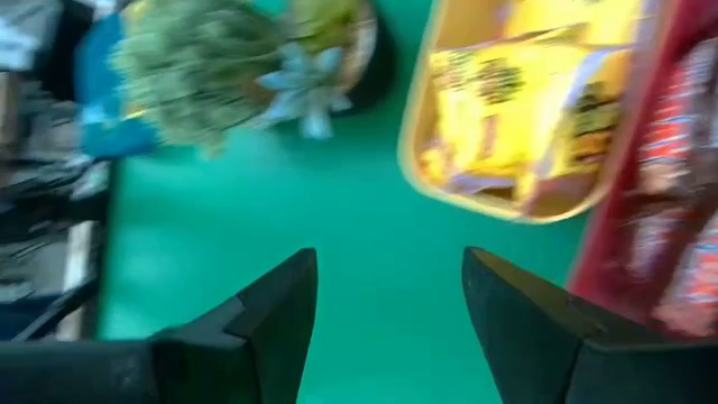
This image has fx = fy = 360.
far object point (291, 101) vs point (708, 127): point (291, 101)
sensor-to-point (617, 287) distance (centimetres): 16
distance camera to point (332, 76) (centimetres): 24
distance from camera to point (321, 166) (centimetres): 34
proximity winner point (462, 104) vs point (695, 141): point (695, 141)
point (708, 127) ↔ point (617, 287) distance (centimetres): 7
